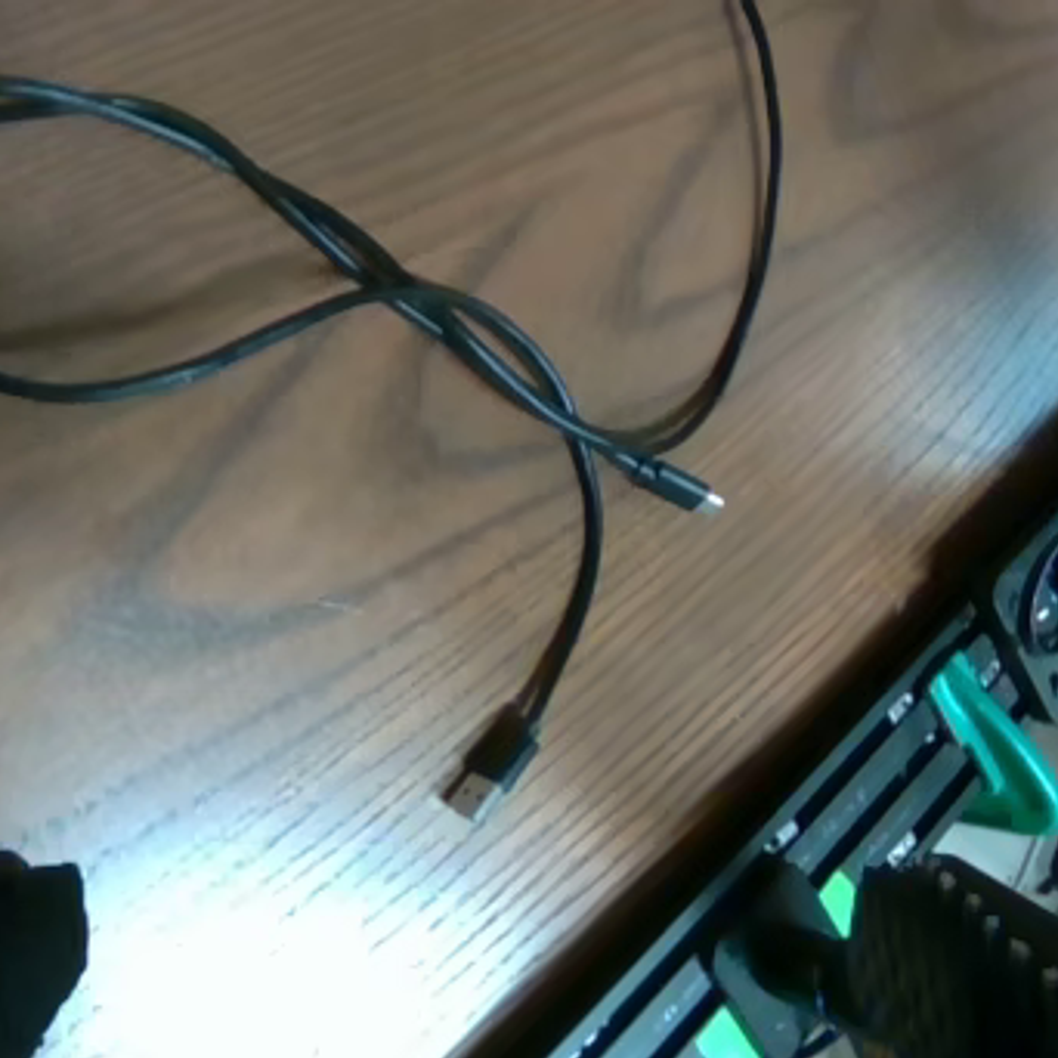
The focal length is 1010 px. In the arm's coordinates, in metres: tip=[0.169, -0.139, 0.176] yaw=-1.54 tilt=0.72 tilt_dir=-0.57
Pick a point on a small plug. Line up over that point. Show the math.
Small plug: pixel (505, 747)
Where the gripper would land: (146, 762)
Error right in the picture: about 0.106 m
Error up in the picture: about 0.002 m
Picture right, in the arm's axes = (cos(yaw), sin(yaw)) = (cos(-1.54), sin(-1.54)) = (0.031, -1.000)
Picture up, in the arm's axes = (-sin(yaw), cos(yaw)) = (1.000, 0.031)
Move = error right * picture right + error up * picture up = 0.106 * (0.031, -1.000) + 0.002 * (1.000, 0.031) = (0.005, -0.106) m
Goal = tip + move = (0.169, -0.139) + (0.005, -0.106) = (0.174, -0.245) m
Distance to move = sqrt(0.005^2 + (-0.106)^2) = 0.106 m
Lined up to begin with (within 0.02 m)? 0.106 >= 0.02, so no
